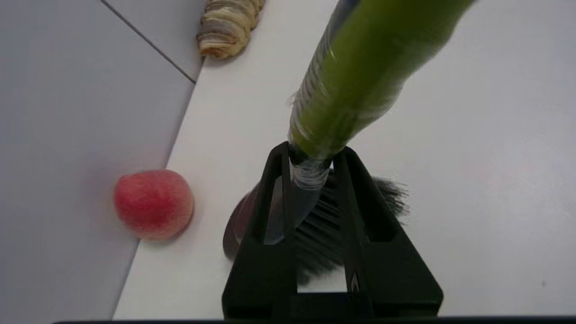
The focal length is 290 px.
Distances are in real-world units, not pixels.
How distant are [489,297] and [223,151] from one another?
292 millimetres

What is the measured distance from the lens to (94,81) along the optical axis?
10.50 inches

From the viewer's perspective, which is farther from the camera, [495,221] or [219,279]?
[219,279]

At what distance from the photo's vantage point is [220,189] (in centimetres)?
33.7

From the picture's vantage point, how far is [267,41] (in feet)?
1.23

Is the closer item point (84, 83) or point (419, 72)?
point (84, 83)

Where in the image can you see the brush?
[359, 76]

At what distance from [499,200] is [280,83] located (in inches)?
9.89

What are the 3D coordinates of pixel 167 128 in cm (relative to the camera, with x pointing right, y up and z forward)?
(-15.3, 4.5, 35.5)

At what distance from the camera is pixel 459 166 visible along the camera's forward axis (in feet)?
0.84

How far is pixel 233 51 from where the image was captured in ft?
1.19

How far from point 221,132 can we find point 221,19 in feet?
0.44

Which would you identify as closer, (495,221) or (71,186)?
(495,221)

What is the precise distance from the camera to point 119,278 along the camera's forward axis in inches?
12.73

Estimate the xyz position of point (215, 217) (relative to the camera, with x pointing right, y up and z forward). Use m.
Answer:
(-0.087, -0.058, 0.329)

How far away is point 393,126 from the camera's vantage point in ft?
0.94

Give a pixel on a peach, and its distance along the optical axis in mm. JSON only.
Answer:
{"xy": [153, 204], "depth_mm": 270}

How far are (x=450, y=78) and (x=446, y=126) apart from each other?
2.01 inches

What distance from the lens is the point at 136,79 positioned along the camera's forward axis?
0.31 m
